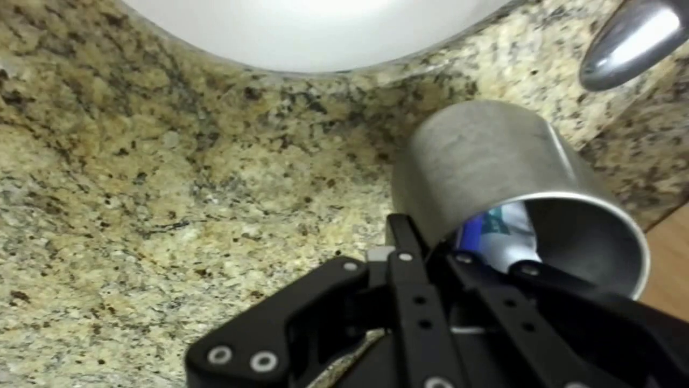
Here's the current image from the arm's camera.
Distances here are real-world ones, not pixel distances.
Prompt: Give an estimate of the distance between pixel (667,50) and pixel (533,55).
Response: ~3.1 inches

Prompt: depth of pixel (205,181)
Response: ~10.1 inches

Prompt: Which has the larger depth value, pixel (188,25) or pixel (441,104)?
Response: Pixel (441,104)

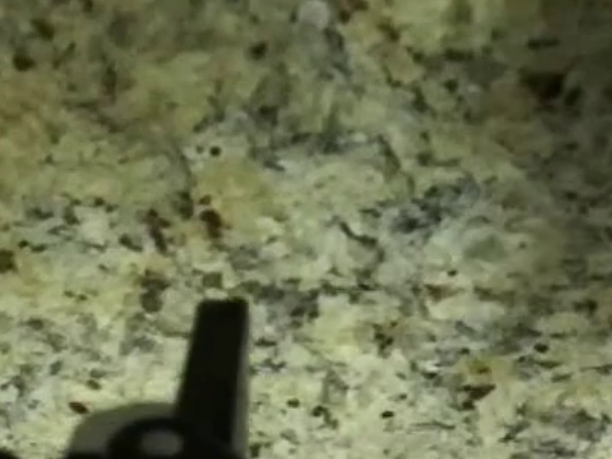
Prompt: Give an estimate of the distance between pixel (412,46) and pixel (290,391).
Response: ~4.1 inches

Prompt: depth of pixel (20,140)
Response: ~9.3 inches

Prompt: Which has the larger depth value, pixel (290,391) or pixel (466,126)?
Response: Pixel (290,391)

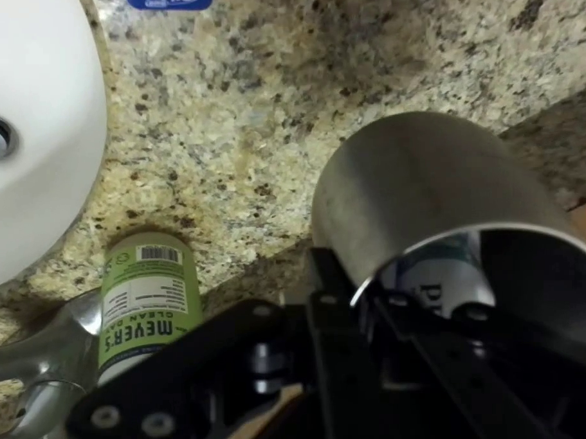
Prompt: Give an estimate of the distance between pixel (509,174) and pixel (491,412).
Response: ~3.5 inches

Prompt: depth of pixel (88,275)
Response: ~14.0 inches

Prompt: Which has the larger depth value, pixel (253,408) or pixel (509,174)?
Response: Pixel (509,174)

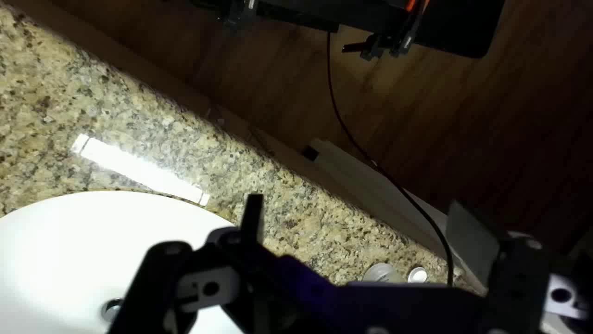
Prompt: Give an estimate of the distance between pixel (317,253) and pixel (570,103).
Response: ~81.5 inches

Prompt: depth of pixel (418,286)
Response: ~3.8 inches

Prompt: Which has the larger depth value, pixel (317,253) or pixel (570,103)?
Response: Pixel (570,103)

